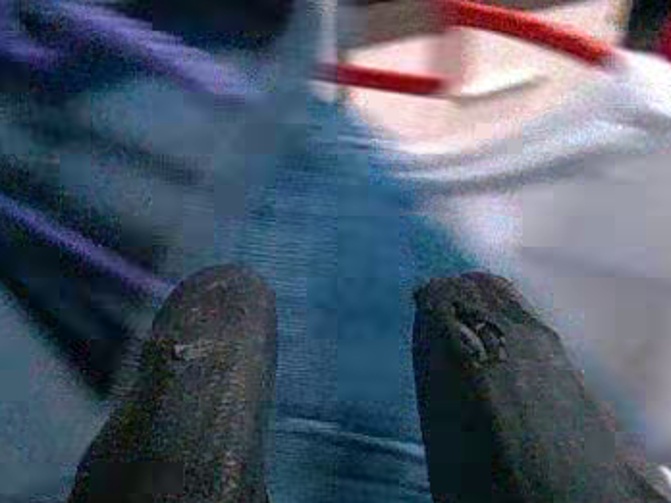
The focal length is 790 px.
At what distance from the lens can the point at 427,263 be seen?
0.14 meters

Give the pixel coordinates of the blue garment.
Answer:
(143, 132)

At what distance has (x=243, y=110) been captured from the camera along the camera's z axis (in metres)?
0.14

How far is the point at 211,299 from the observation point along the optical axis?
0.268ft

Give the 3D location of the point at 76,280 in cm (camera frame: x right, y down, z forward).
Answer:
(-6.6, 0.7, 19.4)

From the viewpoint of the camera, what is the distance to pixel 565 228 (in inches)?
9.00

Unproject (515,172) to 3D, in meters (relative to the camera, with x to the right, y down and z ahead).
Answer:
(0.051, -0.023, 0.230)

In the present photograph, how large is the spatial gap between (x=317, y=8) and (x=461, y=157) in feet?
0.32

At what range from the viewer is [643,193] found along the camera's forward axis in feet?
0.71

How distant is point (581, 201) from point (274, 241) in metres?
0.12

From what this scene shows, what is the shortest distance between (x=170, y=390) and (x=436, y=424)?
0.03 meters

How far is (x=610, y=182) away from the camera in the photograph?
0.717 feet

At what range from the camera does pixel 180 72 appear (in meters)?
0.15

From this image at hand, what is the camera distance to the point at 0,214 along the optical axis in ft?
0.67
